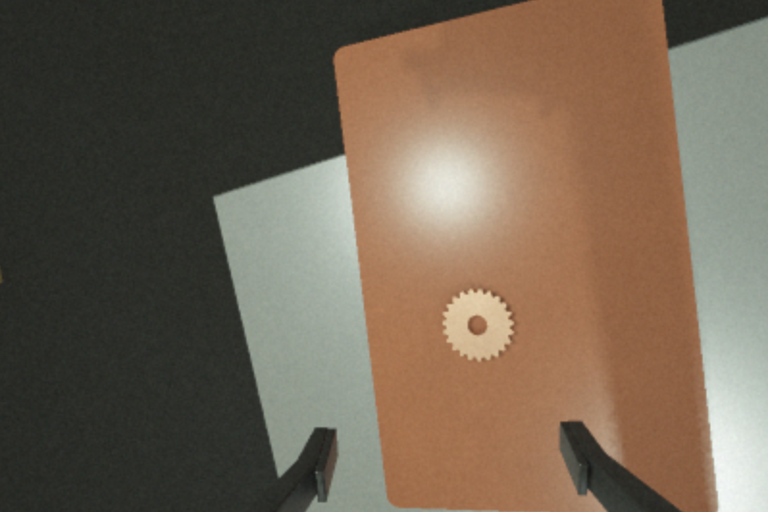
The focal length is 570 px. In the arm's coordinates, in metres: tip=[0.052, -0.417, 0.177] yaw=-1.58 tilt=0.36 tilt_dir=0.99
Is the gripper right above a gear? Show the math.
Gear: at (472, 339)
Spot straight below the gripper: (543, 308)
Gap right in the picture ≈ -0.054 m
Gap up in the picture ≈ -0.024 m
Picture right, in the arm's axes = (cos(yaw), sin(yaw)) = (cos(-1.58), sin(-1.58)) = (-0.009, -1.000)
Picture up, in the arm's axes = (-sin(yaw), cos(yaw)) = (1.000, -0.009)
Move = gap right × picture right + gap up × picture up = -0.054 × (-0.009, -1.000) + (-0.024) × (1.000, -0.009) = (-0.024, 0.054) m
Goal = tip + move = (0.052, -0.417) + (-0.024, 0.054) = (0.028, -0.363) m
Length of the move = √((-0.024)² + 0.054²) = 0.059 m
Lined up (within 0.02 m)? 0.059 ≥ 0.02, so no
